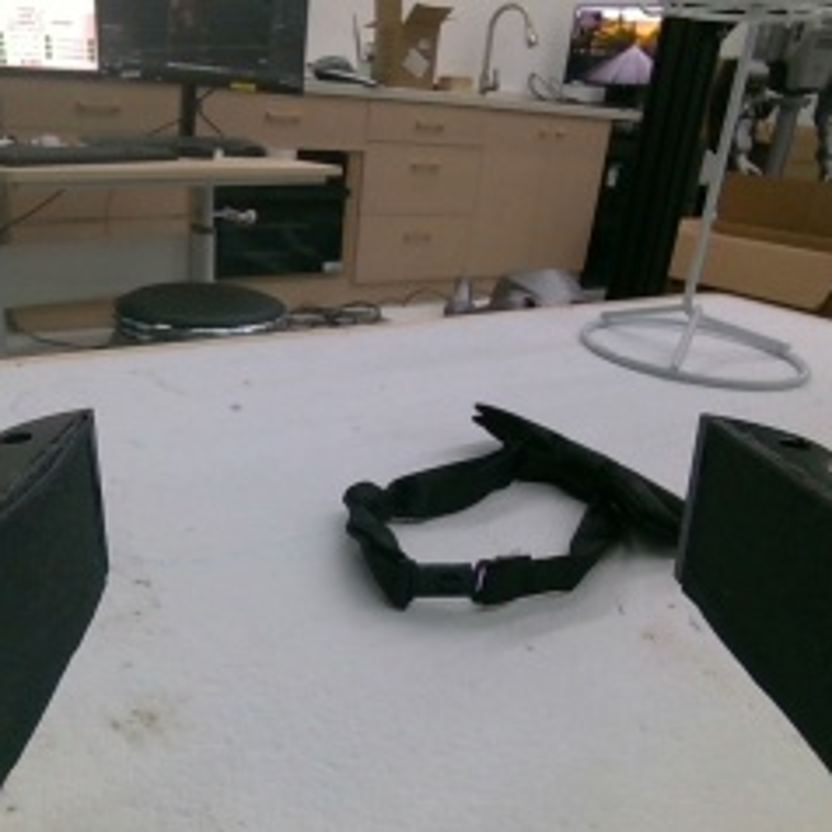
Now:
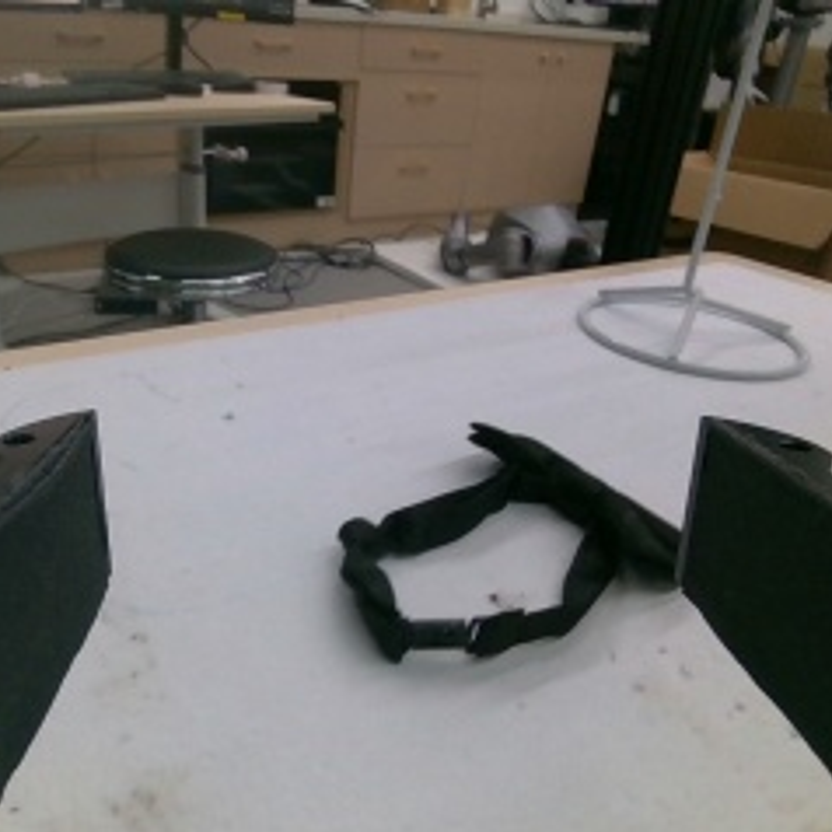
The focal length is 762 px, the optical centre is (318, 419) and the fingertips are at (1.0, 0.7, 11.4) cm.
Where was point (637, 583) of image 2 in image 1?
[644, 549]
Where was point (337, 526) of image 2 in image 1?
[343, 490]
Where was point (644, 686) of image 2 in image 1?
[654, 635]
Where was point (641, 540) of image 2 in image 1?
[647, 502]
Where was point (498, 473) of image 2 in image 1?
[503, 448]
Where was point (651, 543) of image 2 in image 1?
[657, 505]
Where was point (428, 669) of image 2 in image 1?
[434, 616]
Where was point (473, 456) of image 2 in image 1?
[478, 442]
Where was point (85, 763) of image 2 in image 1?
[86, 686]
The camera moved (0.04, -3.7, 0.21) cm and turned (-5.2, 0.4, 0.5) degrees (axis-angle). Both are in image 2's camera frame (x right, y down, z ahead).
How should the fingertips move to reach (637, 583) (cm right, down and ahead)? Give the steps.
Match in image 1: (644, 549)
Lens distortion: small
Without the rotation = (644, 549) rotated by (5.2, -0.4, -0.5) degrees = (635, 476)
Disparity in y = 476 − 583 = -107 px
Pixels from centre = 476 − 419 = 57 px
Depth = (focal length × move down − pixels from centre × move ahead) ÷ disparity = (762 × (-3.7) − 57 × 0.21) ÷ (-107) = (-2819.4 − 11.97) ÷ (-107) = -2831.37 ÷ (-107) = 26.5 cm
Right of the camera = (x − centre x) × depth ÷ focal length = (637 − 318) × 26.5 ÷ 762 = 11.1 cm
Down from the camera = (y − centre y) × depth ÷ focal length = (583 − 419) × 26.5 ÷ 762 = 5.7 cm
From the fingertips = (right, down, depth) − fingertips = (11.1, 5.7, 26.5) − (1.0, 0.7, 11.4) = (10.1, 5.0, 15.1) cm
Between the fingers? no
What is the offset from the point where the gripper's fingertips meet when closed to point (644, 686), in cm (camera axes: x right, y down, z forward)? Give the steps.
Match in image 1: (654, 635)
Lens distortion: small
Without the rotation = (654, 635) rotated by (5.2, -0.4, -0.5) degrees = (642, 559)
Disparity in y = 559 − 686 = -127 px
Pixels from centre = 559 − 419 = 140 px
Depth = (focal length × move down − pixels from centre × move ahead) ÷ disparity = (762 × (-3.7) − 140 × 0.21) ÷ (-127) = (-2819.4 − 29.4) ÷ (-127) = -2848.8 ÷ (-127) = 22.4 cm
Right of the camera = (x − centre x) × depth ÷ focal length = (644 − 318) × 22.4 ÷ 762 = 9.6 cm
Down from the camera = (y − centre y) × depth ÷ focal length = (686 − 419) × 22.4 ÷ 762 = 7.8 cm
From the fingertips = (right, down, depth) − fingertips = (9.6, 7.8, 22.4) − (1.0, 0.7, 11.4) = (8.6, 7.1, 11.0) cm
Between the fingers? no
